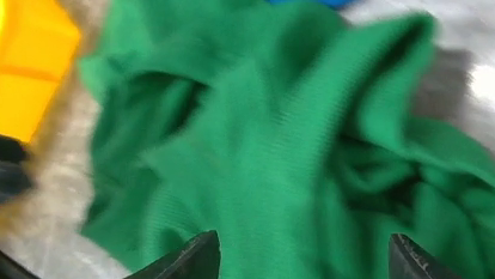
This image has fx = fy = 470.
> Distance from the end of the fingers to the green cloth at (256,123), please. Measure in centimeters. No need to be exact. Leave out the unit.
6
